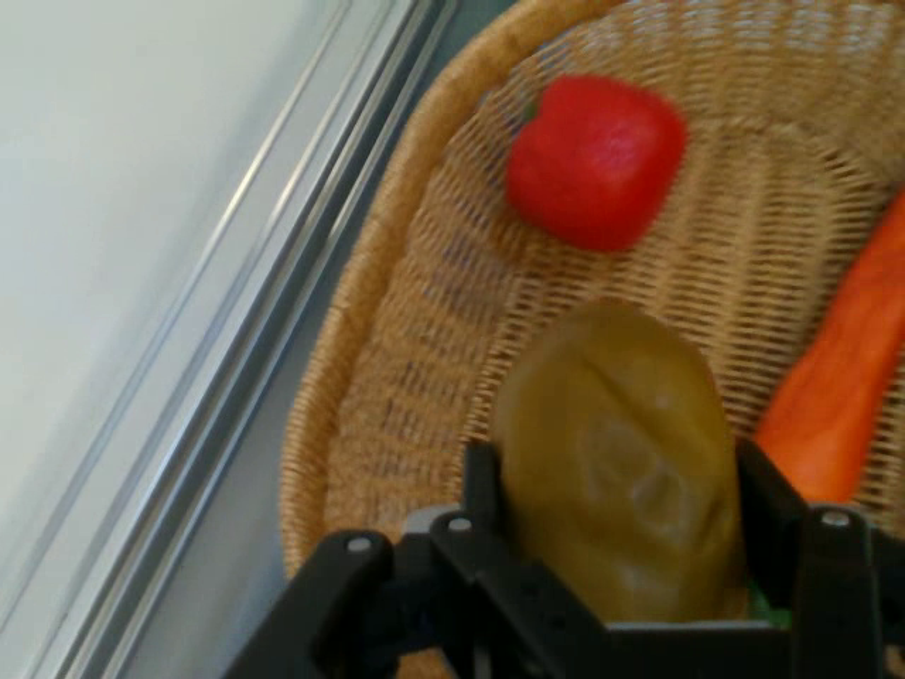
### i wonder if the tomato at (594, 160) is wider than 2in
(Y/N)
Y

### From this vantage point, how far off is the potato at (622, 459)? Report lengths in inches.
~6.1in

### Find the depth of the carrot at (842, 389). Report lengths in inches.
~12.1in

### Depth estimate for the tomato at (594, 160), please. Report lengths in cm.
~33.4cm

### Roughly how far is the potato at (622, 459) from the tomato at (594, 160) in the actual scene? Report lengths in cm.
~20.4cm

